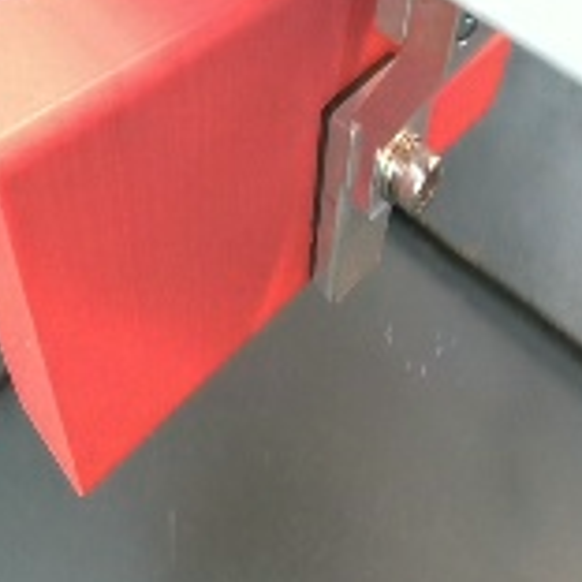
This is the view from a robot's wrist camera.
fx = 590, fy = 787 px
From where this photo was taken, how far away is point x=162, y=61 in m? 0.091
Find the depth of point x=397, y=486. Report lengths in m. 0.246
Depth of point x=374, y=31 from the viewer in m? 0.130
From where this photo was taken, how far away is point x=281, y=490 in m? 0.241
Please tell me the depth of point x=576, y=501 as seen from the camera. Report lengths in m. 0.249
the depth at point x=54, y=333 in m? 0.094
